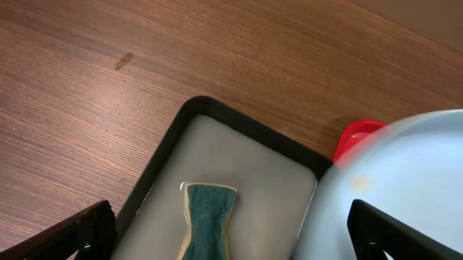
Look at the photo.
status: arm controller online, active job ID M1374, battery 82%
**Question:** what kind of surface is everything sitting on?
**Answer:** brown wood-grain surface

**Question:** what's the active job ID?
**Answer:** The active job ID is M1374.

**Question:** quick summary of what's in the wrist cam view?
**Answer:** A dark green item with a tan edge lies in a black-rimmed grey tray on a brown wood-grain surface, with a pale rounded object and a bit of something red at the right.

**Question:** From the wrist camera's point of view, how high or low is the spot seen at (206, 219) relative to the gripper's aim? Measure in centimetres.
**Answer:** down 10.7

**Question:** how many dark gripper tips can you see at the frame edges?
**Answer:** two

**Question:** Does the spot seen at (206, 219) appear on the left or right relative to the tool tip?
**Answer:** left

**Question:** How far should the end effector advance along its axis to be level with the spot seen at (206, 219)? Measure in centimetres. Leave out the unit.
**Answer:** 9.6

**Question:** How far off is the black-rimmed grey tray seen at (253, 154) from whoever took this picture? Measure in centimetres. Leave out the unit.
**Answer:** 28.1

